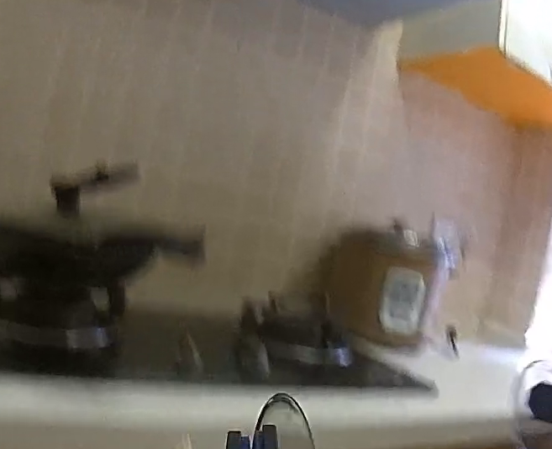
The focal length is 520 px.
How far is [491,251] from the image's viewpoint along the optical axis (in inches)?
61.54

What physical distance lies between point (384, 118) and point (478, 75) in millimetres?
277

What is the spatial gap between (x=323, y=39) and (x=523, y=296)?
943 millimetres

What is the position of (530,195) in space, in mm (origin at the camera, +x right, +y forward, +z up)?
(794, 1491, 118)

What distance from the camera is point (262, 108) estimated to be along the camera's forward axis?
116.4 cm

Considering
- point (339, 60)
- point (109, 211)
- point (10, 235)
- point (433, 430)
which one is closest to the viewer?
point (10, 235)

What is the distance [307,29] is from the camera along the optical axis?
119.6 centimetres

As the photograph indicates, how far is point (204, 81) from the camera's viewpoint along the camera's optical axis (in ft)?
3.598

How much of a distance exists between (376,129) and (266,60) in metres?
0.343

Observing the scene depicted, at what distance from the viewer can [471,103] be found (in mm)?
1464

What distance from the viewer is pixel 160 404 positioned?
528mm

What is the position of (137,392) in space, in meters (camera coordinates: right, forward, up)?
(-0.158, 0.550, -0.187)

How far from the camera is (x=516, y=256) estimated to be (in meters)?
1.507

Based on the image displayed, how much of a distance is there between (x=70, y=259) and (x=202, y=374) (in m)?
0.229

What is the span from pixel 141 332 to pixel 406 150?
0.882 meters

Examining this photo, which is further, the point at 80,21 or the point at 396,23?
the point at 396,23

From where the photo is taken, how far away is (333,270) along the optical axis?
1.194 m

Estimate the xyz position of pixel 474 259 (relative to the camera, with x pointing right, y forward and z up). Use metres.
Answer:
(0.615, 1.526, -0.091)

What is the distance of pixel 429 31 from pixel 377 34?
138mm

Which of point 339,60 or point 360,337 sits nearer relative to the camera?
point 360,337

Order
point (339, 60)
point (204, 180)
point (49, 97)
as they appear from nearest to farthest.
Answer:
point (49, 97) < point (204, 180) < point (339, 60)

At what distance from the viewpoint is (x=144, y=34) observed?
102.5 centimetres
